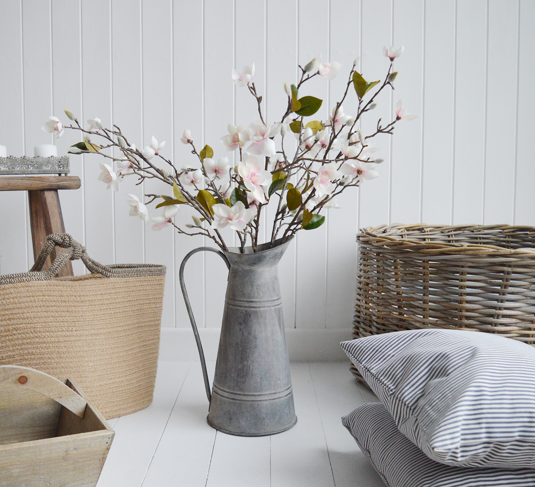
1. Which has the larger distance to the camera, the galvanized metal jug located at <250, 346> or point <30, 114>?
point <30, 114>
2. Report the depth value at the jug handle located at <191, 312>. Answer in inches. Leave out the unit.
58.9
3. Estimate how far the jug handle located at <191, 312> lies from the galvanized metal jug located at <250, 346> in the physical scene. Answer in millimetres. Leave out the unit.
145
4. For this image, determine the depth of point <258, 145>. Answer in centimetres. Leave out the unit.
131.6
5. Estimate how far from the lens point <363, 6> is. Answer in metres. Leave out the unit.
1.893
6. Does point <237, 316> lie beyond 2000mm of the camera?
nope
